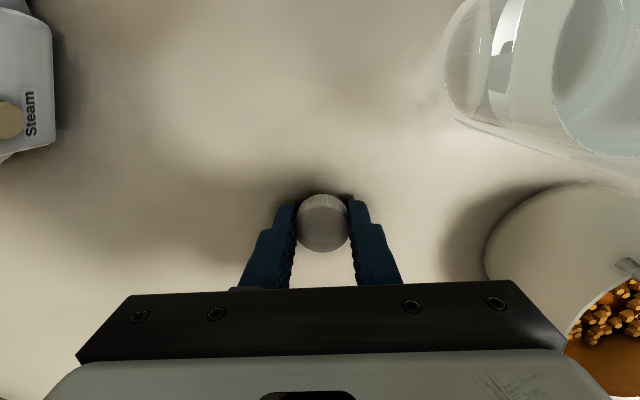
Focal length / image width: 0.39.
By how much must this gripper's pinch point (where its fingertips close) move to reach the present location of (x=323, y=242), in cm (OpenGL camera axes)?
(0.1, -1.4, 1.0)

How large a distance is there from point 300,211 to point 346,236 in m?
0.030

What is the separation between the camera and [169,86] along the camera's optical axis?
144 millimetres

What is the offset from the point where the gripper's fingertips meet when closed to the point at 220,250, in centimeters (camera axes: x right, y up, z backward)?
(-7.2, -2.5, -2.4)

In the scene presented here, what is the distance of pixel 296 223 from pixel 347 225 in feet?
0.094

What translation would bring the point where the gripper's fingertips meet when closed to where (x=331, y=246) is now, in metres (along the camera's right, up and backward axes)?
(0.005, -0.017, 0.009)

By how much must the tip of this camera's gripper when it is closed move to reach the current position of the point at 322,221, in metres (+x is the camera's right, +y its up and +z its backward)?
(0.000, -0.002, 0.016)

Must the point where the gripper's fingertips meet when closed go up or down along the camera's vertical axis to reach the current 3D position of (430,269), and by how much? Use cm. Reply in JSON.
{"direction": "down", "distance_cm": 4.0}

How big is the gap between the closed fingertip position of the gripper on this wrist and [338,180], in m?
0.025

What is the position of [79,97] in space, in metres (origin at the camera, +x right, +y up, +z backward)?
(-0.134, 0.057, -0.147)

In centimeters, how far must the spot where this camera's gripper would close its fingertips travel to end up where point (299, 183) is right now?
2.5

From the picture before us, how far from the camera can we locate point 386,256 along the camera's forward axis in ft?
0.348

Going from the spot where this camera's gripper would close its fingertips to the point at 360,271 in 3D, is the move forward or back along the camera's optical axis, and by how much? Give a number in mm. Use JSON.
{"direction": "back", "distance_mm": 62}

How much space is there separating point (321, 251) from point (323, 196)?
0.107ft

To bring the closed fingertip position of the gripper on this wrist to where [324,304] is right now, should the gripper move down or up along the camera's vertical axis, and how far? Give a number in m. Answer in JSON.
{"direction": "down", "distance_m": 0.017}

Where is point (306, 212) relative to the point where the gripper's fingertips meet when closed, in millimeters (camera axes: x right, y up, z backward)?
(-9, 3, 18)

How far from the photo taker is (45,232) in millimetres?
184

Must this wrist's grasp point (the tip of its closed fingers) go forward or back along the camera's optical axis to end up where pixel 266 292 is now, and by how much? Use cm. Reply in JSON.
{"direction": "back", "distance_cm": 8.8}

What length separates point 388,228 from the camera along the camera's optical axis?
0.177m

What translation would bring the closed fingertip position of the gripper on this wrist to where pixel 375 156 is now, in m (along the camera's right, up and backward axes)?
(0.031, 0.036, 0.006)
